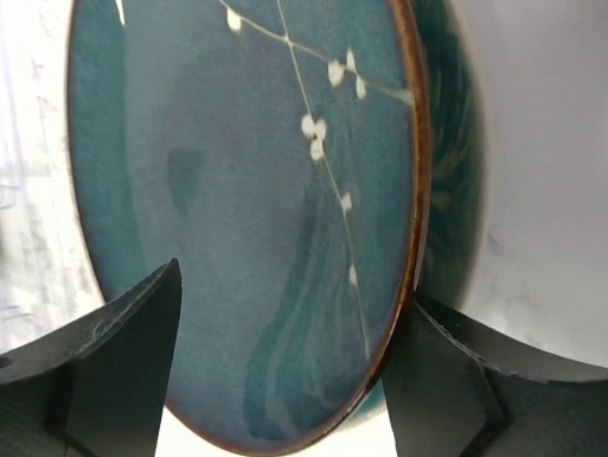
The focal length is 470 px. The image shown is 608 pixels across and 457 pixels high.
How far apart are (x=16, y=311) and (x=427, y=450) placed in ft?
1.607

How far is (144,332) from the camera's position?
108 mm

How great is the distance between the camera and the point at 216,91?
0.612 ft

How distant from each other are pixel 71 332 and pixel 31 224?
0.356 metres

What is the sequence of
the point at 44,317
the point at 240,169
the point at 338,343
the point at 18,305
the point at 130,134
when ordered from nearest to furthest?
1. the point at 338,343
2. the point at 240,169
3. the point at 130,134
4. the point at 44,317
5. the point at 18,305

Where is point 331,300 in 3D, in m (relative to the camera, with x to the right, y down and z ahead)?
(0.009, 0.024, 0.159)

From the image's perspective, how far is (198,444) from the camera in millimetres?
278

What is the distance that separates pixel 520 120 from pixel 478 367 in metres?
0.087

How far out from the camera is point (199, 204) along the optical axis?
0.205m

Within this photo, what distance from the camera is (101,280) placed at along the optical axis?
0.784ft

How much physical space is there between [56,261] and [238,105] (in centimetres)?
27.0

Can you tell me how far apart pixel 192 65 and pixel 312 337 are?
0.121 m

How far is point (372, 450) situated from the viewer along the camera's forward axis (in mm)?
192

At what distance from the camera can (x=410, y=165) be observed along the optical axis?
0.118 meters

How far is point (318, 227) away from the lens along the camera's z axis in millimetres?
163

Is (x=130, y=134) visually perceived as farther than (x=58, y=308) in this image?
No

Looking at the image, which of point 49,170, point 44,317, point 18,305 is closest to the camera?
point 49,170

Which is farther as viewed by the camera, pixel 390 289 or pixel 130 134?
pixel 130 134

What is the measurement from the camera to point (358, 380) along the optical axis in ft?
0.480

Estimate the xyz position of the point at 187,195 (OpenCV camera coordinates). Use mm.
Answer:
(-53, -15, 209)

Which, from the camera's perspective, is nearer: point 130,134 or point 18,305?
point 130,134

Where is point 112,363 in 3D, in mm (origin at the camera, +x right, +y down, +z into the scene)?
(-37, 26, 88)

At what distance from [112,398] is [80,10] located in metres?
0.191
